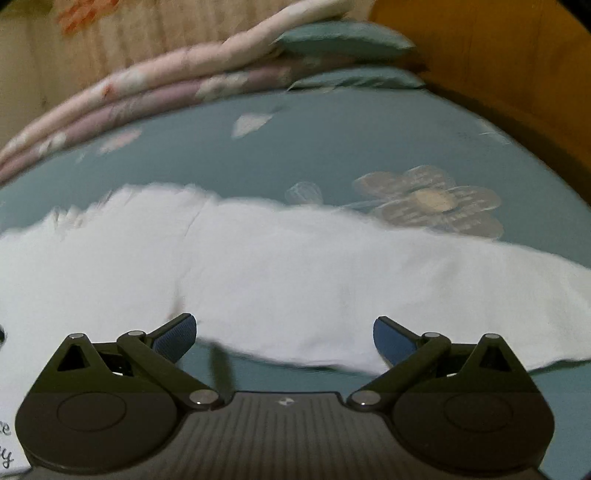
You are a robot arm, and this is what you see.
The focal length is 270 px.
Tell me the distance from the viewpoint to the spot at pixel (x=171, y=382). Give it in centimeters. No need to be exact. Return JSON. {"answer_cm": 6}
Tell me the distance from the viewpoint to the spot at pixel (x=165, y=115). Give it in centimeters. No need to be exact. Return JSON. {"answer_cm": 69}
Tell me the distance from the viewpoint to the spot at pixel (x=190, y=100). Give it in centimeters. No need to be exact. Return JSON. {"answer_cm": 73}
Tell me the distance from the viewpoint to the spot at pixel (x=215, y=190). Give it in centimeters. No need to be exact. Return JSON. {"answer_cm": 31}
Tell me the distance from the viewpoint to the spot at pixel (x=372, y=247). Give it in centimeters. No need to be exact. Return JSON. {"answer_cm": 21}
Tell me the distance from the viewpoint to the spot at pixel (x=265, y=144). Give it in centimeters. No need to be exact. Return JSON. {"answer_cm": 40}
